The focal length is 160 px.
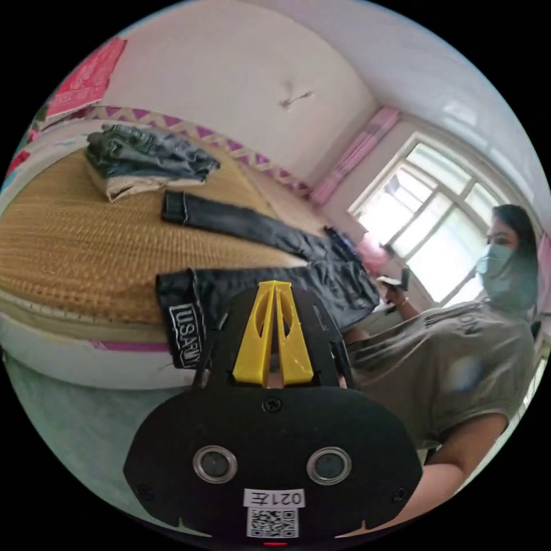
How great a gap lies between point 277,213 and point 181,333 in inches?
33.24

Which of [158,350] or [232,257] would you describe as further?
[232,257]

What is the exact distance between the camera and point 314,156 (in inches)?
92.61

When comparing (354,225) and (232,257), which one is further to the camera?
(354,225)

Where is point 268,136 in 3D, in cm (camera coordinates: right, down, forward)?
(-14.0, -217.3, 186.0)

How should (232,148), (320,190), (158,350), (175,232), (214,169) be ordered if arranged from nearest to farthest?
1. (158,350)
2. (175,232)
3. (214,169)
4. (232,148)
5. (320,190)

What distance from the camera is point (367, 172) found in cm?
213.7

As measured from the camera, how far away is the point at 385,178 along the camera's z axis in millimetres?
2004

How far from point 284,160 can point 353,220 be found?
153.0 cm

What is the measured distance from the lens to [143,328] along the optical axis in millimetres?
172

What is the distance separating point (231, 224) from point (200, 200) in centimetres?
14.0

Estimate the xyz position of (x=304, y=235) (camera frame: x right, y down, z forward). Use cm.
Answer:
(15.6, -26.9, 93.0)

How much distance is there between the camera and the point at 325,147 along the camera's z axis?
222.7 centimetres

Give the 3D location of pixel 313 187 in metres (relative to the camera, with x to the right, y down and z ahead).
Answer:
(0.690, -1.830, 2.861)

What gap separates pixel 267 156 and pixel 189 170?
2330 millimetres

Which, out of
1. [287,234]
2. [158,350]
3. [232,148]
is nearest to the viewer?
[158,350]

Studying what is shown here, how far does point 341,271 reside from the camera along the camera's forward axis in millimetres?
868

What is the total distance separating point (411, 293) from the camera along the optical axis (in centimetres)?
181.3

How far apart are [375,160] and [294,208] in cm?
209.6

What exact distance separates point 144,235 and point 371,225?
9.305 feet

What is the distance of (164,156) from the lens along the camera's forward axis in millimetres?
326

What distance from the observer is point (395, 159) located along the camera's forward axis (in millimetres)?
1778
